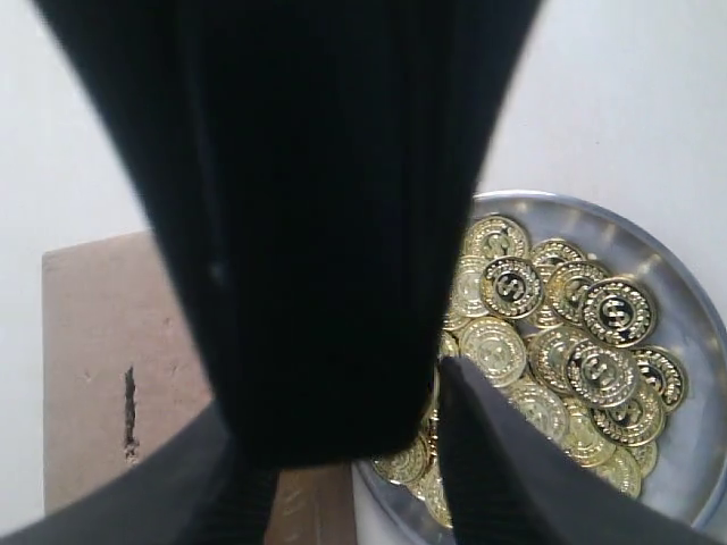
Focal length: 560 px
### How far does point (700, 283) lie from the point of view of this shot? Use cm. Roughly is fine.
27

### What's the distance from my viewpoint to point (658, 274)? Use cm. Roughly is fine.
28

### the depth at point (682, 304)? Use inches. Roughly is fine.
11

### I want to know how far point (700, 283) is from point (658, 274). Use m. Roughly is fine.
0.02

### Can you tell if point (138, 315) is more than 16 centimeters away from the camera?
yes

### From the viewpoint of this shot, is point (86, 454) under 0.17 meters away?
no

